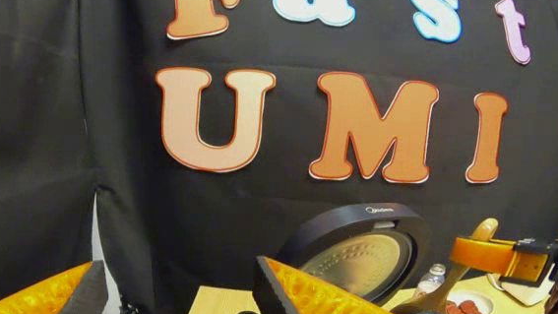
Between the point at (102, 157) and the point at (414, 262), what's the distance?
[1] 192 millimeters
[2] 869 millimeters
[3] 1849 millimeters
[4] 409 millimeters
[2] 869 millimeters
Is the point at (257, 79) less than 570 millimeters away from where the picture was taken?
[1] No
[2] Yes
[1] No
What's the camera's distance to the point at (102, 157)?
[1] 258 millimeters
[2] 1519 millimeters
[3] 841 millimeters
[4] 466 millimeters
[3] 841 millimeters
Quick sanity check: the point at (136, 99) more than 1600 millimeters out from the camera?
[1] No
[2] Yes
[1] No
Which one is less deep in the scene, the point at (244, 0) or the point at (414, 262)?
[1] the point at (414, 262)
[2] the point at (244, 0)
[1] the point at (414, 262)
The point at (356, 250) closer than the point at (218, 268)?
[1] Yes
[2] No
[1] Yes
